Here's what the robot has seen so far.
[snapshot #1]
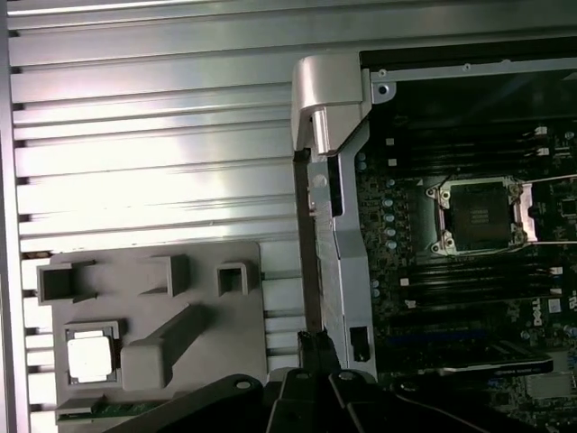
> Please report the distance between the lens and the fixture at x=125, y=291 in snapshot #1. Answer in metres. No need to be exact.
0.37 metres.
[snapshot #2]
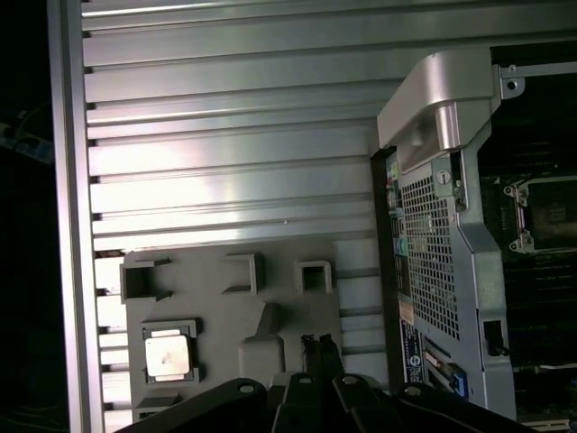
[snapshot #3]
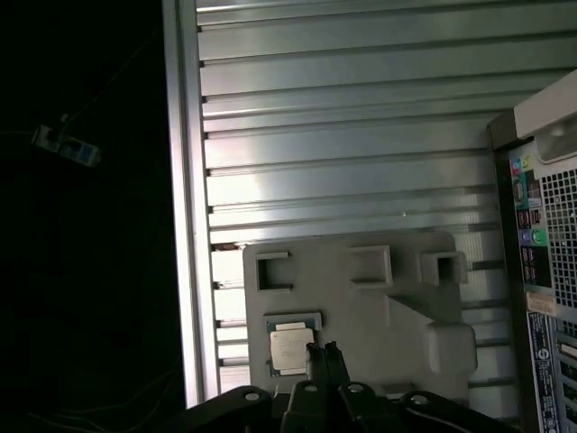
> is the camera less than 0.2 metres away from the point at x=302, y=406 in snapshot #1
Yes.
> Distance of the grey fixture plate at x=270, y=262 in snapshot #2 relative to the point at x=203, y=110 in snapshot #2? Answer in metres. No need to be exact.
0.18 metres.
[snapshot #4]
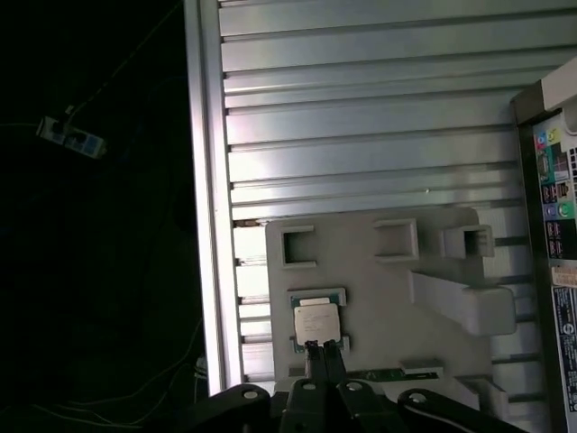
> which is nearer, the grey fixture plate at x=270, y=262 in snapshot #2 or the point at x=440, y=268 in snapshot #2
The point at x=440, y=268 in snapshot #2.
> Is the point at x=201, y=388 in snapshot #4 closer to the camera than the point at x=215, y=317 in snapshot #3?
No.
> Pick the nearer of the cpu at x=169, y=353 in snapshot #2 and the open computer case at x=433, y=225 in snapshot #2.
The open computer case.
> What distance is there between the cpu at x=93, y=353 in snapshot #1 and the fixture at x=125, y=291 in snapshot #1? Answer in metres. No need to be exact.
0.07 metres.
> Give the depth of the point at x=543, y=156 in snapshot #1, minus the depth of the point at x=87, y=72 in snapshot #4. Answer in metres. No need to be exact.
-0.87 metres.
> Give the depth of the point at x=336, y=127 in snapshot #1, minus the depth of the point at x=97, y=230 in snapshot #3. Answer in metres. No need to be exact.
-0.99 metres.
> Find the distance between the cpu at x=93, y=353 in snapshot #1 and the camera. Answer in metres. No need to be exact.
0.35 metres.
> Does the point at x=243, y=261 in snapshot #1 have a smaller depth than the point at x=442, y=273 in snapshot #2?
No.
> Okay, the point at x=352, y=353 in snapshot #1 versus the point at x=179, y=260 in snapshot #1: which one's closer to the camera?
The point at x=352, y=353 in snapshot #1.
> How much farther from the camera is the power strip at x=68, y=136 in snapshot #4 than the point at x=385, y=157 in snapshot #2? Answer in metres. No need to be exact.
0.85 metres.
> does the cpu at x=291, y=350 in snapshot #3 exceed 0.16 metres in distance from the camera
Yes.
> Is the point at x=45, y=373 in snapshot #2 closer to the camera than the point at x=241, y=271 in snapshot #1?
No.
